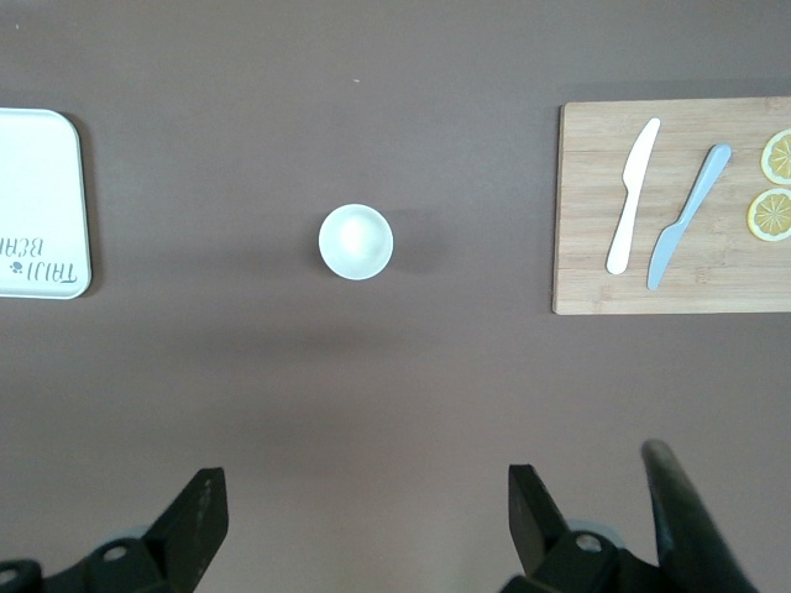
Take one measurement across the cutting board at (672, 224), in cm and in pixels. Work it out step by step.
Physical span ≈ 23.9 cm
Opposite edges: (672, 100), (672, 313)
Span in pixels = 313 − 100 = 213 px
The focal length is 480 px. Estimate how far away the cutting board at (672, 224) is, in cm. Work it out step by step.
Depth = focal length × physical span / span in pixels = 480 × 23.9 / 213 = 53.9 cm
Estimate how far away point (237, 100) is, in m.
0.540
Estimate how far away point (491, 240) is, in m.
0.563
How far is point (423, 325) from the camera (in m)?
0.586
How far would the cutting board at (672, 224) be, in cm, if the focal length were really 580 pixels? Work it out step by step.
Depth = focal length × physical span / span in pixels = 580 × 23.9 / 213 = 65.1 cm
